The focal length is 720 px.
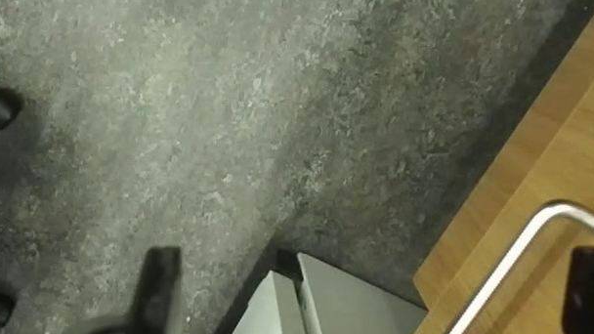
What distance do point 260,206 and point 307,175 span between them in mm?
91

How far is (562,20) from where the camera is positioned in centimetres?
107.4

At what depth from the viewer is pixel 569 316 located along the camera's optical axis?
0.536ft

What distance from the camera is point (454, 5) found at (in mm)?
1055

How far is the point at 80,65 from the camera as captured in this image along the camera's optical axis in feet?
3.418

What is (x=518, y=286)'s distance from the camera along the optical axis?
0.332m

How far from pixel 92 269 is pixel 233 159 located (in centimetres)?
30.3

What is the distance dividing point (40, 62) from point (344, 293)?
570 millimetres

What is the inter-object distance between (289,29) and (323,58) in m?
0.066

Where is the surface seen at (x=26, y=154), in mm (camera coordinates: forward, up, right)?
(1082, 19, -420)

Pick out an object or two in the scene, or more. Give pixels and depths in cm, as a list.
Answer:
- handle [478, 303]: 30.7 cm

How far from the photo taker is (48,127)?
42.10 inches

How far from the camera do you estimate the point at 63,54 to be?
3.392ft

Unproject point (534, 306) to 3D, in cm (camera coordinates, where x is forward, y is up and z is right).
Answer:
(31.7, -6.0, 10.1)

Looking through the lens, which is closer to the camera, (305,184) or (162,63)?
(162,63)

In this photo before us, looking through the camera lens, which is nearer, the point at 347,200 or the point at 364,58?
the point at 364,58

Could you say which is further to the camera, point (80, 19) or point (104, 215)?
point (104, 215)

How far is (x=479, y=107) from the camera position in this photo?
111.1 centimetres
